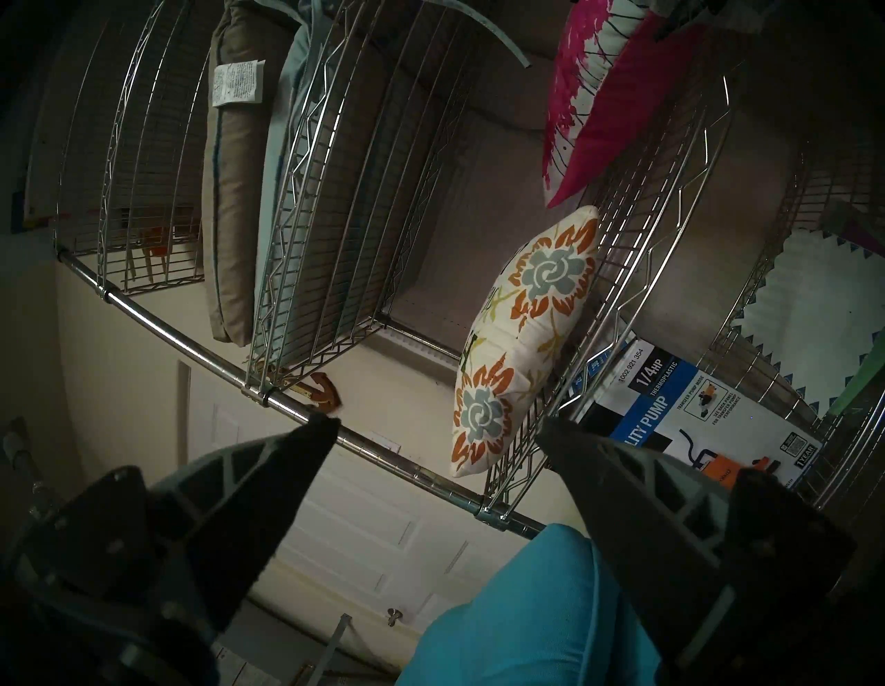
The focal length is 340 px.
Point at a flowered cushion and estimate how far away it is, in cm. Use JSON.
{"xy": [527, 317], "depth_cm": 35.7}
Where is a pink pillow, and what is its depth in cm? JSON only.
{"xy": [616, 75], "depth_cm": 33.9}
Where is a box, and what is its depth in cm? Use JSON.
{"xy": [655, 403], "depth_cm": 35.8}
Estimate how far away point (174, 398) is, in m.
1.24
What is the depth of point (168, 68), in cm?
47.3
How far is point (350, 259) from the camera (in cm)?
56.4
